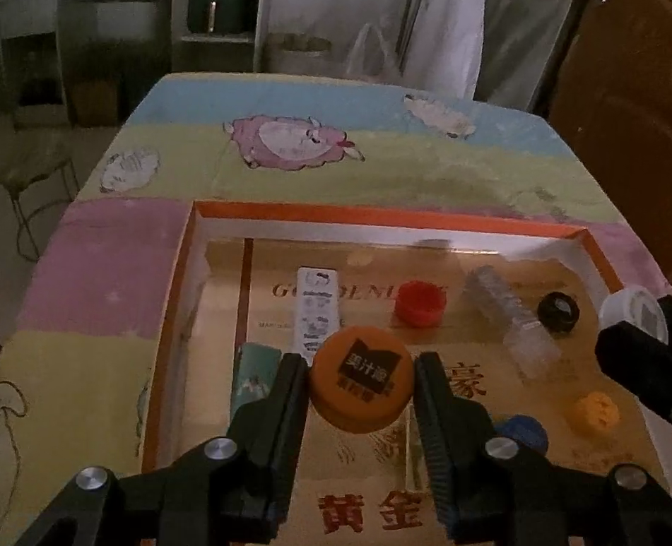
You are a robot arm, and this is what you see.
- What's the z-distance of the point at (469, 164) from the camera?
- 16.3 inches
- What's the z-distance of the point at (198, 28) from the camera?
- 54.9 inches
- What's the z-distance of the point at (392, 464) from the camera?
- 7.7 inches
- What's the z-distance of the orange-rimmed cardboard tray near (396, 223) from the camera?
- 11.5 inches
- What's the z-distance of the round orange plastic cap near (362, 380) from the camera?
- 4.5 inches
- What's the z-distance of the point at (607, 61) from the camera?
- 29.4 inches
